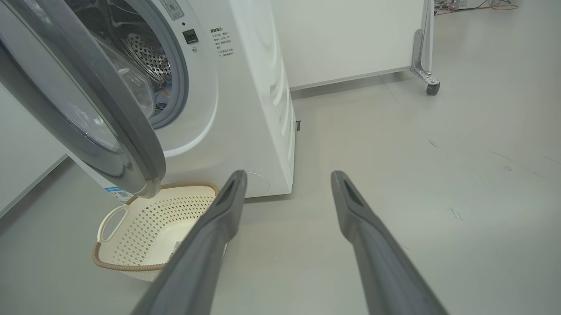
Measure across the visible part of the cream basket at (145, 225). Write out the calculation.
True span ≈ 25.1 cm
Endpoints: (113, 269), (177, 183)
Span in the image = sqrt((177 - 113)^2 + (269 - 183)^2) = 107 px
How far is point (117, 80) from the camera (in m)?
0.232
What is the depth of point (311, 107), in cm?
106.3
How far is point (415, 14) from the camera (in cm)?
83.9
